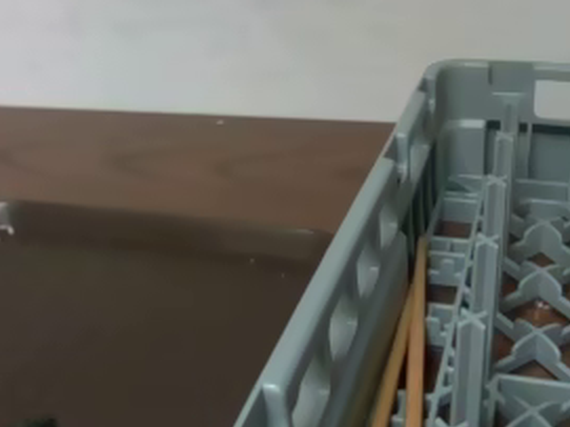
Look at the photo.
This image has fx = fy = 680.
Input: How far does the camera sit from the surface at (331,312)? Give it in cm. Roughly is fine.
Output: 24cm
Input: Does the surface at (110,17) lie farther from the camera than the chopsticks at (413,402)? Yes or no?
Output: yes
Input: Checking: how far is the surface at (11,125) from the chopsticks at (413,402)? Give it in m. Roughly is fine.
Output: 0.52m
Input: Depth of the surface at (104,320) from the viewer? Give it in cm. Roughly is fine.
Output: 40cm
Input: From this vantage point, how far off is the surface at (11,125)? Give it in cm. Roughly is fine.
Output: 68cm
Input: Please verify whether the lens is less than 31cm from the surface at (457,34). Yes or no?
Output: no
